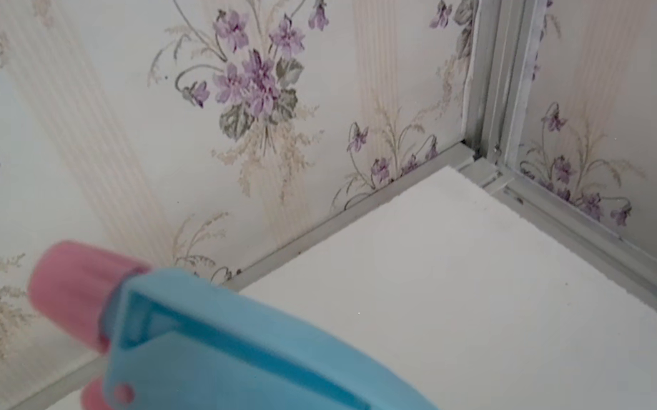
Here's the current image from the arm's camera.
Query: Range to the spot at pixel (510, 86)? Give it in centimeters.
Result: 45.3 cm
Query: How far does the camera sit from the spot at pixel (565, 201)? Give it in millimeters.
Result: 448 mm
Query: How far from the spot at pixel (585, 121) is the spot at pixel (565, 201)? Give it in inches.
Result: 2.8 in
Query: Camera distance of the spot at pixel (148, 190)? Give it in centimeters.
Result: 33.7 cm
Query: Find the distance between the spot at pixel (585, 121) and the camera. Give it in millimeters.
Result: 417 mm
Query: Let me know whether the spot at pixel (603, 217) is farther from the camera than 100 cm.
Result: no
